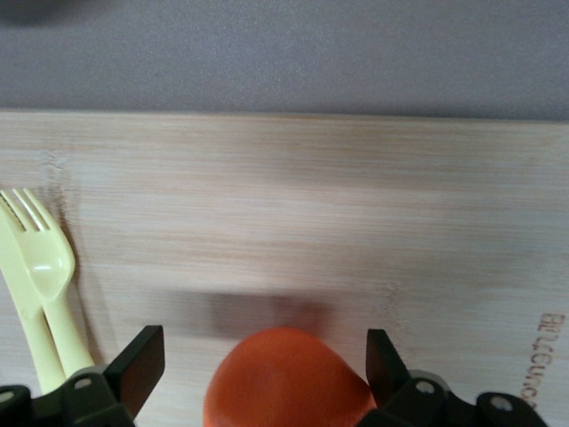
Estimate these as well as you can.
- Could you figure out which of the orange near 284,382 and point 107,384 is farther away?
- the orange near 284,382
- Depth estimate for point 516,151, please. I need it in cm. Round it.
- 14 centimetres
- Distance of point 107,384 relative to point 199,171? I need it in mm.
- 87 millimetres
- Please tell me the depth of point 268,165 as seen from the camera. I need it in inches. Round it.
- 6 inches
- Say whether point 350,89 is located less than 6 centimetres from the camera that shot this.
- no
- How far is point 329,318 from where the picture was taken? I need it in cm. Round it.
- 17 centimetres
